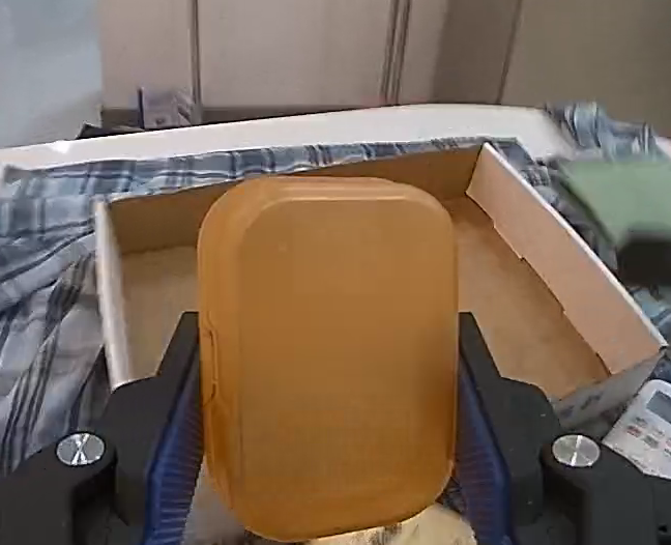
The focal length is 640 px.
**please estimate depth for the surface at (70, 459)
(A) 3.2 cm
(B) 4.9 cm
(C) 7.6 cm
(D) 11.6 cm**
(C)

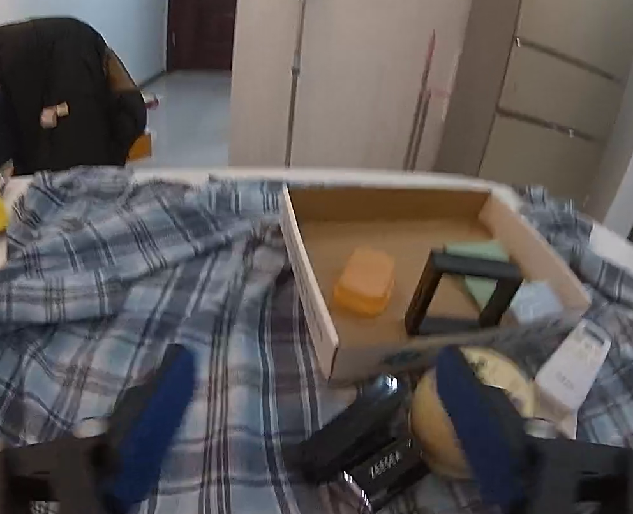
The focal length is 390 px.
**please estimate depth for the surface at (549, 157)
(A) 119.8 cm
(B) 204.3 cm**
(A)

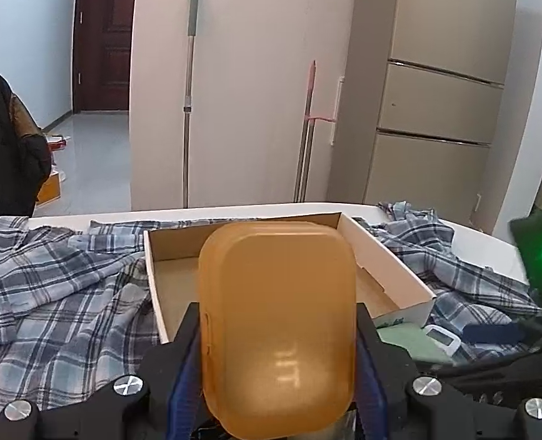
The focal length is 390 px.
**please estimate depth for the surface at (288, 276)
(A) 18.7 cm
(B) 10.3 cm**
(B)

